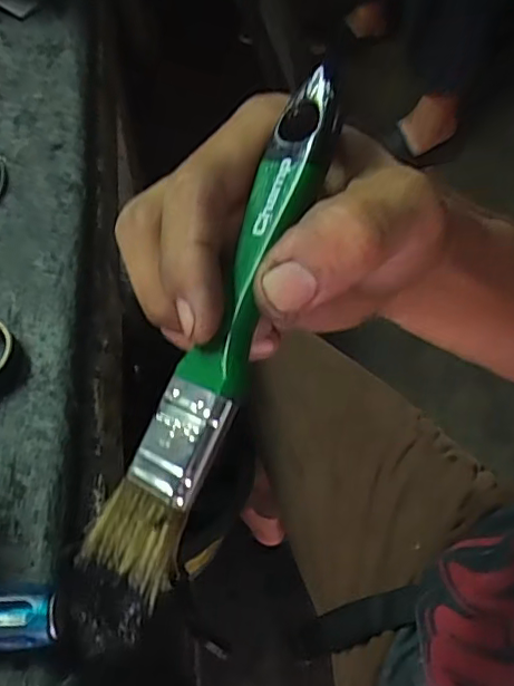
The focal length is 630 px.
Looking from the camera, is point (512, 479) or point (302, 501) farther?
point (512, 479)

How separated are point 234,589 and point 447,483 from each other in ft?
2.113

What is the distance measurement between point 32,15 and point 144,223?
0.415 meters

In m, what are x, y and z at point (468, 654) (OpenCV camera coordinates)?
(0.122, 0.180, 0.365)

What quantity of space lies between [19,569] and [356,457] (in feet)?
1.244

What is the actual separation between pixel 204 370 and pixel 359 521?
0.436 meters

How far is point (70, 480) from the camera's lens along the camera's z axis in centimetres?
32.6

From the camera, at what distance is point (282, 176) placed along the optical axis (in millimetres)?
197

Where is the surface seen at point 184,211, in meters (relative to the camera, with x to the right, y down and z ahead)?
(-0.022, -0.038, 0.188)

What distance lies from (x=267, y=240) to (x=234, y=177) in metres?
0.022

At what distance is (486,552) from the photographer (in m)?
0.456

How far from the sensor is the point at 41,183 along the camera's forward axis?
1.405 ft

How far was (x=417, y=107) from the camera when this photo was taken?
1.654m

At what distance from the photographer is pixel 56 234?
404 mm

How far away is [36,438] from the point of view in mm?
329

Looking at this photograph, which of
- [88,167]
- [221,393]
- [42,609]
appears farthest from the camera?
[88,167]

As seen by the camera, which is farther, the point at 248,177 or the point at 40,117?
the point at 40,117

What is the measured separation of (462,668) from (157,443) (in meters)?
0.273

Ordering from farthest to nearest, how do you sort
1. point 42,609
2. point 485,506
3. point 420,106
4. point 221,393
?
point 420,106
point 485,506
point 42,609
point 221,393

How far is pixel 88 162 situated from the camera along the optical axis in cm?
45.5

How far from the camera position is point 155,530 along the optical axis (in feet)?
0.587

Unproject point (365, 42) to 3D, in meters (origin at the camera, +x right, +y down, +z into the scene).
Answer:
(0.284, -0.804, 1.814)

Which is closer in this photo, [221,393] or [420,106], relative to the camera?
[221,393]
